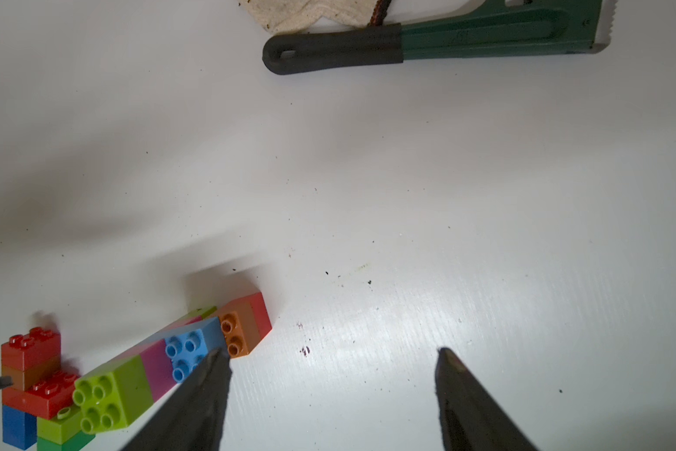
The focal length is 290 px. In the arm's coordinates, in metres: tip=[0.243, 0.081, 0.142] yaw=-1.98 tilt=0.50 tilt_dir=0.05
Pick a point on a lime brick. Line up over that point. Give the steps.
Lime brick: pixel (113, 393)
Spot straight below the gripper: (370, 271)
Error right in the image ≈ -0.153 m
Error up in the image ≈ -0.063 m
Image right, in the arm's axes = (cos(yaw), sin(yaw)) = (cos(-1.98), sin(-1.98)) = (-0.398, -0.917)
Image up, in the arm's axes = (-sin(yaw), cos(yaw)) = (0.917, -0.398)
Move = error right · image right + error up · image up = -0.153 · (-0.398, -0.917) + (-0.063) · (0.917, -0.398) = (0.003, 0.165) m
Goal = tip + move = (0.243, 0.081) + (0.003, 0.165) = (0.246, 0.246) m
Distance to move = √(0.003² + 0.165²) = 0.165 m
Already lined up (within 0.02 m)? 0.165 ≥ 0.02, so no
